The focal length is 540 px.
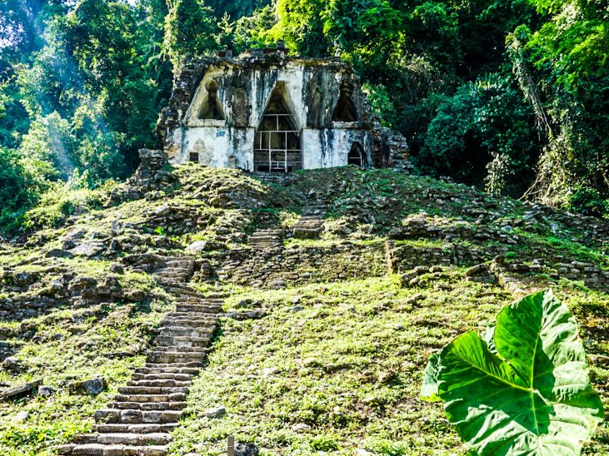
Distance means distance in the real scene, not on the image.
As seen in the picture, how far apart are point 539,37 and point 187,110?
42.9 ft

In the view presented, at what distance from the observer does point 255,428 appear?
6.14 meters

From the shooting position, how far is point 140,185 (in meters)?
18.5

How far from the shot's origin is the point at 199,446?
230 inches

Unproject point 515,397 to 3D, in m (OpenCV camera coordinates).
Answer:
(1.34, 1.09, 3.61)

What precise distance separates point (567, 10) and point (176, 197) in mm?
12106

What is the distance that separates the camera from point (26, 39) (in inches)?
1689

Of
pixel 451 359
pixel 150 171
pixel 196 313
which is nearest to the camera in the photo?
pixel 451 359

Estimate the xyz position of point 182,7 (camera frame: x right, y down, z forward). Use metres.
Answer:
(-6.03, -10.91, 26.46)

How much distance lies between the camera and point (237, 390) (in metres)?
7.21

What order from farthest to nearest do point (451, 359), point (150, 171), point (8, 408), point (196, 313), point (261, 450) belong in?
point (150, 171) → point (196, 313) → point (8, 408) → point (261, 450) → point (451, 359)

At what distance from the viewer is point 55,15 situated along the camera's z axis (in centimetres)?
2838

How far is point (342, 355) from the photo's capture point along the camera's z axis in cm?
779

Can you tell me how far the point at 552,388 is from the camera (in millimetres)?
3501

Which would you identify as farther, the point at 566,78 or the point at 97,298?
the point at 566,78

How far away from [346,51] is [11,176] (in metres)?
15.8

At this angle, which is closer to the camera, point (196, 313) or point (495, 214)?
point (196, 313)

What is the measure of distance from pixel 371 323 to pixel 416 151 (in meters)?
17.1

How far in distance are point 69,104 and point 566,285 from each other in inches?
1239

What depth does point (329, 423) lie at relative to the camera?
6.27m

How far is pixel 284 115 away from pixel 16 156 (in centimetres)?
1214

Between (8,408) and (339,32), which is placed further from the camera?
(339,32)

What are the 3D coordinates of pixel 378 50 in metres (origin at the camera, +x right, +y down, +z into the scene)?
(3.49, -8.46, 26.12)
